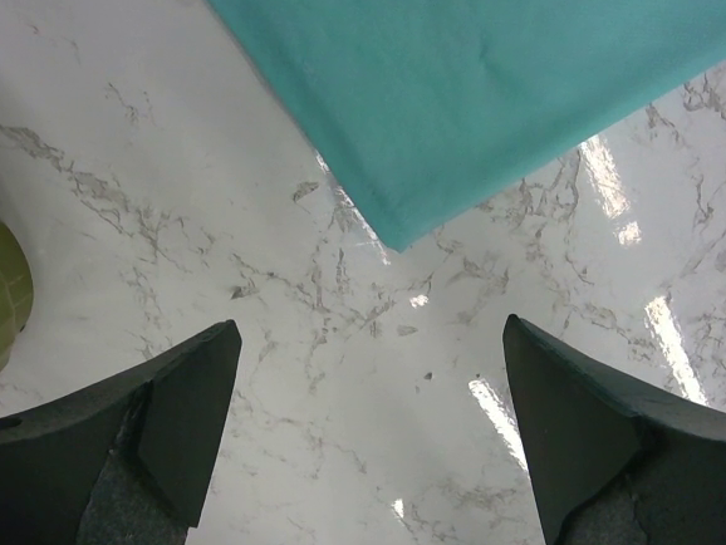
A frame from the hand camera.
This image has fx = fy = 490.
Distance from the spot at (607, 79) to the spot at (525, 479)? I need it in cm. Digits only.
24.0
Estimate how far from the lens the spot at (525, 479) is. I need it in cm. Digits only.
31.2
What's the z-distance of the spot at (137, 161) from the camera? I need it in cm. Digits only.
22.6
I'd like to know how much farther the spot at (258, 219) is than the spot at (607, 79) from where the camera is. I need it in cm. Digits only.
3.4
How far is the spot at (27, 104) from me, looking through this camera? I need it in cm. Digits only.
21.6
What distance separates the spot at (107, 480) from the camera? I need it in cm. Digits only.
7.8
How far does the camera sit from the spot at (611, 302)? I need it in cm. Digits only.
25.4
